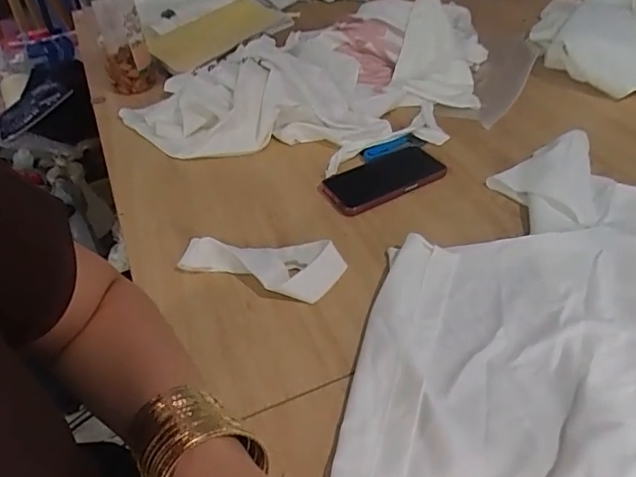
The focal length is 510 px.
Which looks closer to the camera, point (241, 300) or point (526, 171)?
point (241, 300)

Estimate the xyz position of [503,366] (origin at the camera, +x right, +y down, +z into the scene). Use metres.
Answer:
(0.174, 0.120, 0.481)

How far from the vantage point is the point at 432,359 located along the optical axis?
48.7 centimetres

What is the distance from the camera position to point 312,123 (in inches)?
30.63

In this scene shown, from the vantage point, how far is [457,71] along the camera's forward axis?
0.889 meters

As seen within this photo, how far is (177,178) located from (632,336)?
0.604 metres

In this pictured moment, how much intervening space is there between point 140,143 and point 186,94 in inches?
4.42

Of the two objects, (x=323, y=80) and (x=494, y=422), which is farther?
(x=323, y=80)

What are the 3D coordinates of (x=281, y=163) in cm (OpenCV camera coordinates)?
(-5.5, -11.1, 75.6)

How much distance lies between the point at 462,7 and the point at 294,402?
95.3cm

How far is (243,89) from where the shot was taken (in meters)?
0.795

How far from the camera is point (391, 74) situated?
3.024ft

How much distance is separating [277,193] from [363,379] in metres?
0.307

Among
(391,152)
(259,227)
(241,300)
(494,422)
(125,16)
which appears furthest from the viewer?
(125,16)

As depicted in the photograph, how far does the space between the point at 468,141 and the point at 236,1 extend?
2.208 ft

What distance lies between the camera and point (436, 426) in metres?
0.434

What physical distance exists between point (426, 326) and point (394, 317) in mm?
33

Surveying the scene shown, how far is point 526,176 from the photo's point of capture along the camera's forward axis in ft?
2.131

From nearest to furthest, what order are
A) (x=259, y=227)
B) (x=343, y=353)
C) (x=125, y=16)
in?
(x=343, y=353), (x=259, y=227), (x=125, y=16)

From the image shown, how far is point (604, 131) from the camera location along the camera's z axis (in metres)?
0.738

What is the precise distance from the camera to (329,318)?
0.537 meters

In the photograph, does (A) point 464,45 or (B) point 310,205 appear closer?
(B) point 310,205

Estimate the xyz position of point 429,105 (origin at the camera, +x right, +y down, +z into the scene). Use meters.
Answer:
(0.181, -0.216, 0.830)
